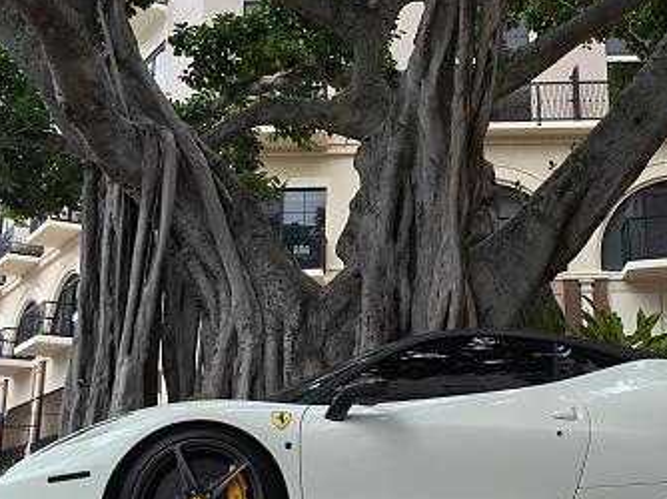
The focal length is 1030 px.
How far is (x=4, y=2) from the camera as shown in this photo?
846 cm

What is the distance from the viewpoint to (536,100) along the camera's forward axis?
21412 mm

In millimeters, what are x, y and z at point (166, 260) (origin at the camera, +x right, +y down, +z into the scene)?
(-1347, 87, 8587)

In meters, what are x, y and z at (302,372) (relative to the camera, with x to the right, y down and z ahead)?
(-0.23, 0.92, 7.83)

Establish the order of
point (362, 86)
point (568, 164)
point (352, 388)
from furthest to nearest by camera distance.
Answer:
1. point (362, 86)
2. point (568, 164)
3. point (352, 388)

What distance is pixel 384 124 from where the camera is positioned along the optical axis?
893 cm

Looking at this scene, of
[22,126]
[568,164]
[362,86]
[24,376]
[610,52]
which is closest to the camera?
[568,164]

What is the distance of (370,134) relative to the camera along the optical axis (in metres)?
9.43

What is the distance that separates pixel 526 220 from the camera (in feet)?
25.3

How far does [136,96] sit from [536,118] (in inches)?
539

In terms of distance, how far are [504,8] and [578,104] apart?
13.5m

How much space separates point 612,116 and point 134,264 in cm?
386

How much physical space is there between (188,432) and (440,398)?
1208 mm

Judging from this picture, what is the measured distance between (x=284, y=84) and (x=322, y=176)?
9625 mm

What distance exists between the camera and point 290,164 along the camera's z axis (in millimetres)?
21679

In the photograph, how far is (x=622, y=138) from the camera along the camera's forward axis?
745 cm

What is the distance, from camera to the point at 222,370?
795cm

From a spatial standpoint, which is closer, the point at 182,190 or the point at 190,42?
the point at 182,190

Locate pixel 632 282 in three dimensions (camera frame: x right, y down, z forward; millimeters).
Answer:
(5947, 659, 20206)

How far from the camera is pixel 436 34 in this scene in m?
8.03

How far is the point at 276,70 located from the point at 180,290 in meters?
4.50

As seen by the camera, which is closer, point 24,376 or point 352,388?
point 352,388
